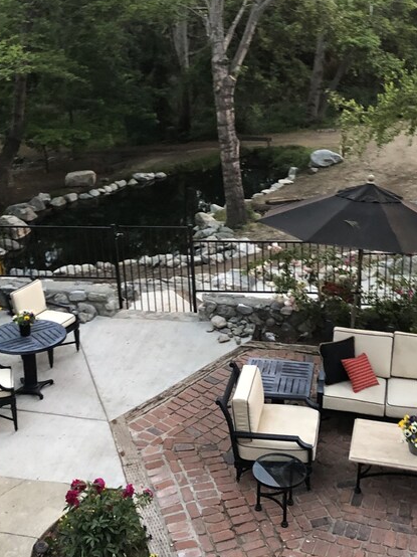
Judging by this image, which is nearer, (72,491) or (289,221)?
(72,491)

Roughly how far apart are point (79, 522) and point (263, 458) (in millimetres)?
1633

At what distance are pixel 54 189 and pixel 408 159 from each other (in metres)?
11.3

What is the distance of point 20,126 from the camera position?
65.2 feet

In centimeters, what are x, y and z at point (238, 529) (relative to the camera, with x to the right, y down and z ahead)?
(26, 212, 555)

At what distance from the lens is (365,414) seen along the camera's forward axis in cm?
653

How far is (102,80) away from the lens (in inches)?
886

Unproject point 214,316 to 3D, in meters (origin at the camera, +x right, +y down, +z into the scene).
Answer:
(0.09, 0.52, 9.18)

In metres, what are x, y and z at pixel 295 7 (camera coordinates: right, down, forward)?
(2.97, -9.15, 22.06)

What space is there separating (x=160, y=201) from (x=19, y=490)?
15.0 meters

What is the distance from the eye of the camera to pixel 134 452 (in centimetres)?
660

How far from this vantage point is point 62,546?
17.1ft

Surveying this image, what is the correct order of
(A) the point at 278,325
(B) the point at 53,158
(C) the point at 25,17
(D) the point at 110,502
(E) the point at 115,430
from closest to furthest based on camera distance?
(D) the point at 110,502
(E) the point at 115,430
(A) the point at 278,325
(C) the point at 25,17
(B) the point at 53,158

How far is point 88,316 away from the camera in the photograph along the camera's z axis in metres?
9.56

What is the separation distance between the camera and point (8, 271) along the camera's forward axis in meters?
13.7

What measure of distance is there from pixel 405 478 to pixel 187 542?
215cm

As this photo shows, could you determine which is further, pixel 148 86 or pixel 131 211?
pixel 148 86

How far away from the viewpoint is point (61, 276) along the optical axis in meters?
10.8

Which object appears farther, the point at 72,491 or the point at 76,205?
the point at 76,205

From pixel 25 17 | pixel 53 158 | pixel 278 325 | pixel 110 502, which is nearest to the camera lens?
pixel 110 502

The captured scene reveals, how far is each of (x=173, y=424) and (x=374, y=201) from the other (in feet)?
10.5

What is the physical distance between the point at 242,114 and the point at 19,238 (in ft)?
39.2

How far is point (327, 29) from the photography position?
21.5 m
